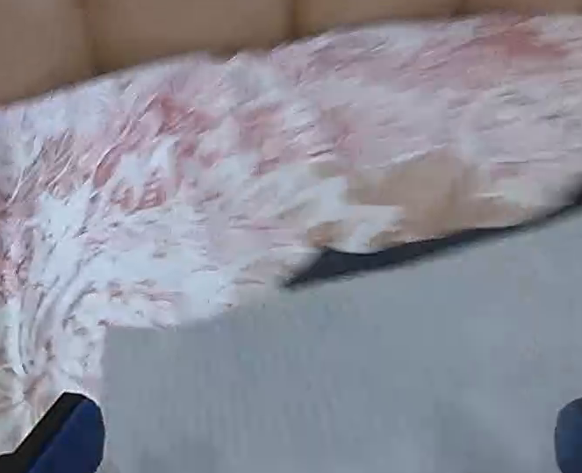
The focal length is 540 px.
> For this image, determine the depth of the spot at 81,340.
In this image, the depth of the spot at 81,340 is roughly 17.7 centimetres.
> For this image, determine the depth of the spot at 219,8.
In this image, the depth of the spot at 219,8 is roughly 28.4 centimetres.
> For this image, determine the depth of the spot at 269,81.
In this image, the depth of the spot at 269,81 is roughly 26.2 centimetres.
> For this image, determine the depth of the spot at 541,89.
In this image, the depth of the spot at 541,89 is roughly 26.3 centimetres.
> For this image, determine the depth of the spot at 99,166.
In this image, the depth of the spot at 99,166 is roughly 23.1 centimetres.
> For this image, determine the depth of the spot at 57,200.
In this image, the depth of the spot at 57,200 is roughly 22.2 centimetres.
